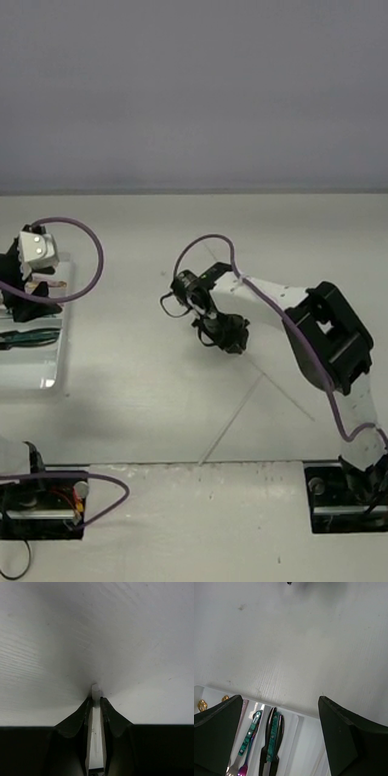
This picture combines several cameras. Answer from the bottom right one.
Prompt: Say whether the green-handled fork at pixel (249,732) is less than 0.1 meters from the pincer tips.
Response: no

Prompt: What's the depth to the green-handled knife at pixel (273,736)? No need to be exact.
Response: 0.36 meters

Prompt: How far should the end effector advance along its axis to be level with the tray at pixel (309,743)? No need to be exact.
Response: 0.04 meters

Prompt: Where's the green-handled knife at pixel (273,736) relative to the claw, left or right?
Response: left

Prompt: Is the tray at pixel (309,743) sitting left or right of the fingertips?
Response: right

